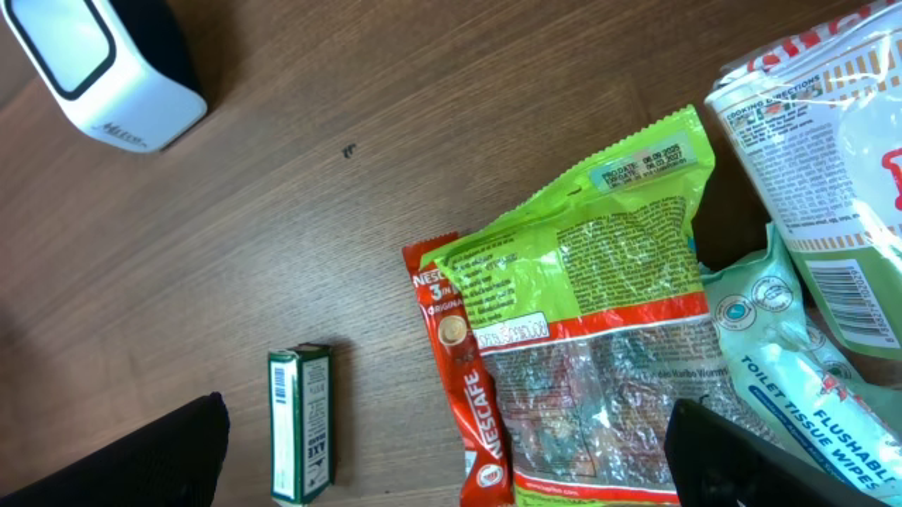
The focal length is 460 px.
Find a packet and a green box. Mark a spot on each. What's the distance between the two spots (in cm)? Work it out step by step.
Packet: at (477, 407), depth ~ 24.8 cm
Green box: at (302, 417), depth ~ 28.1 cm
Gap across the image ~ 10.7 cm
Depth gap = 28.1 - 24.8 = 3.3 cm
Distance = sqrt(gap across the image**2 + depth gap**2) = sqrt(10.7**2 + 3.3**2) = 11.2 cm
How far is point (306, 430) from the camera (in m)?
0.28
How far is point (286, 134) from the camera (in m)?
0.33
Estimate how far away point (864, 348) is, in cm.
16.0
